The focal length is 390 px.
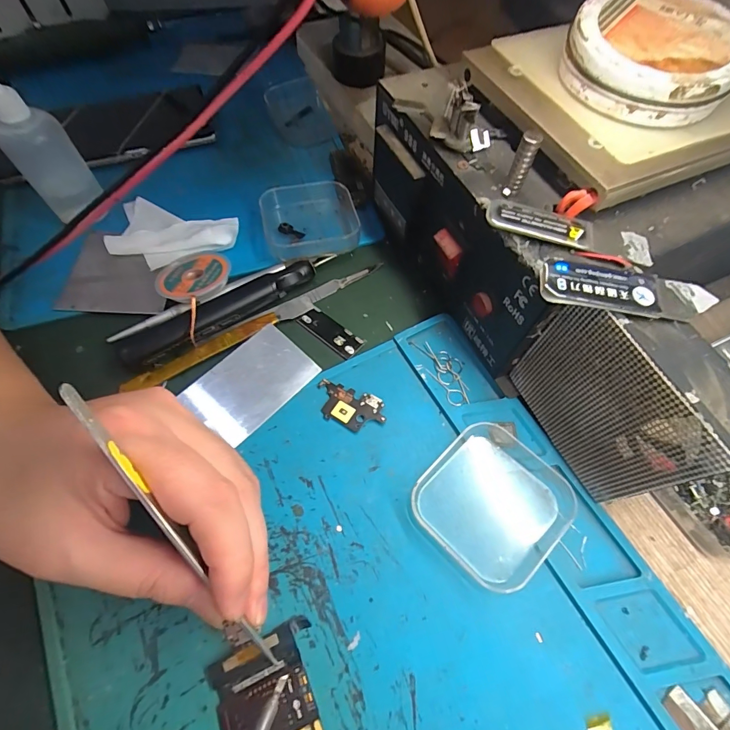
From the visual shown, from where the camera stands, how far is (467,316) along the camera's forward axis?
0.225 metres

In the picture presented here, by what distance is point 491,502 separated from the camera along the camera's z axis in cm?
19.6

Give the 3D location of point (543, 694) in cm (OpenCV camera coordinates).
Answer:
(7.5, 13.9, 16.0)

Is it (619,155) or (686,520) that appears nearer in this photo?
(619,155)

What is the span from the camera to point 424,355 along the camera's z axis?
23.7 cm

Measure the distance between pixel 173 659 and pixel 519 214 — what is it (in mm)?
240

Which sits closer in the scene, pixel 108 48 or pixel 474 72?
pixel 474 72

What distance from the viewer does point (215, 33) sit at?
16.19 inches

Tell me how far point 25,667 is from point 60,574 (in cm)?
6.7

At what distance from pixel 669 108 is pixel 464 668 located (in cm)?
25.1

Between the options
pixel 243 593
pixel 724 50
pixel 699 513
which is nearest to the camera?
pixel 243 593

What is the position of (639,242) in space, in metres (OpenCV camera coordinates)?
(0.117, -0.052, 0.166)

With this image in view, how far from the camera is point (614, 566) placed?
0.598 feet

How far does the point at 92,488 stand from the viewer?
0.134 m

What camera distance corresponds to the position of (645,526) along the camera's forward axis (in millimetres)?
197

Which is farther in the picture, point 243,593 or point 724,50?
point 724,50

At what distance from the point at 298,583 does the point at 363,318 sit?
6.07 inches

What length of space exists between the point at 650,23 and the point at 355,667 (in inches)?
11.95

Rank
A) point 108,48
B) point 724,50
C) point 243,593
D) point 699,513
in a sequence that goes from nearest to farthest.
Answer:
point 243,593
point 724,50
point 699,513
point 108,48

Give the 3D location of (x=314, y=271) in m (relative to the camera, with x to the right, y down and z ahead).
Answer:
(-0.033, -0.060, 0.260)

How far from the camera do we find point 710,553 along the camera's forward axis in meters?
0.190

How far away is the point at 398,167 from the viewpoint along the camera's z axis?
225 mm

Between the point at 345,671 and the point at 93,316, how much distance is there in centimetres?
24.1
